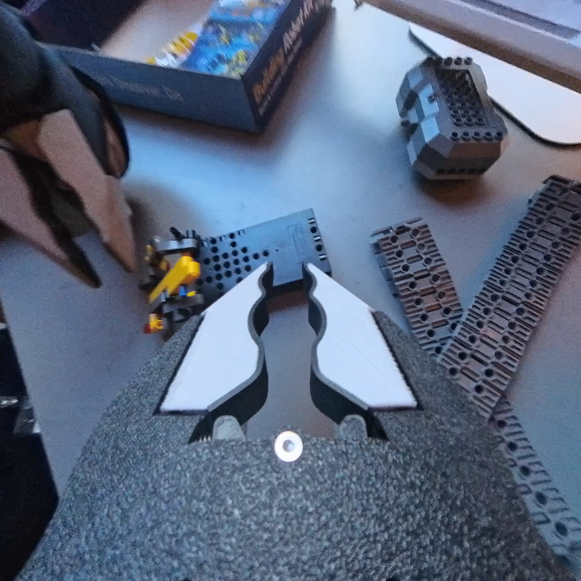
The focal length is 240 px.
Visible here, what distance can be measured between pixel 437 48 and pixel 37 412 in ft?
1.667

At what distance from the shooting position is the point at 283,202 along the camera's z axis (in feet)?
0.754

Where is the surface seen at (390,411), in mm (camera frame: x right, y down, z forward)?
(26, 31, 63)

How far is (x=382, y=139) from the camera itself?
23.3 centimetres

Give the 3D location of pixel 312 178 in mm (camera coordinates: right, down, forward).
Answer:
(21, -107, 233)

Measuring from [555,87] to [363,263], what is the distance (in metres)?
0.233

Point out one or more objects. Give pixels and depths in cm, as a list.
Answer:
- grey block (449,119): 17.9 cm
- yellow beam (175,276): 16.9 cm
- blue box (188,88): 23.8 cm

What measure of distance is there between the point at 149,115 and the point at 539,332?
1.446 feet

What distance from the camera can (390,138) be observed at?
0.232 meters

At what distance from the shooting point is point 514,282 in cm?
16.8

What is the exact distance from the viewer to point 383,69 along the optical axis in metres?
0.260

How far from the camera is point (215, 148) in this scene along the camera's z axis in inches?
10.41

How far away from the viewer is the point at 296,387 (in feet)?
0.587

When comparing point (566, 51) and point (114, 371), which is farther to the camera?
point (114, 371)

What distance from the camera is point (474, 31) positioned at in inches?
6.38

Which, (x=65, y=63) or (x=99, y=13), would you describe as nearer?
(x=65, y=63)

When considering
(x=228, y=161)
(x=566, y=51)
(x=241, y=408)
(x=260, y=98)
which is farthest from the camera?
(x=228, y=161)

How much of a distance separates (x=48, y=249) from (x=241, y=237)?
12.6cm
